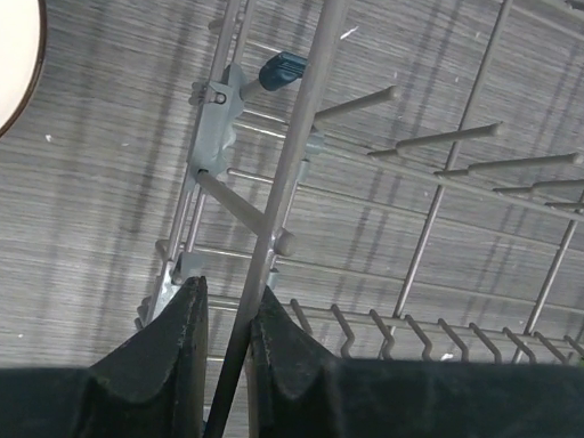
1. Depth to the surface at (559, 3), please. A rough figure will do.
approximately 32cm
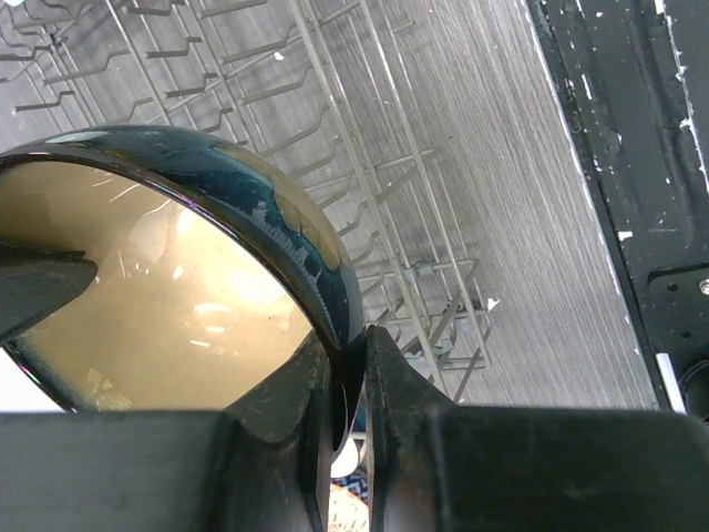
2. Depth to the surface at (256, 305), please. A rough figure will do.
approximately 17cm
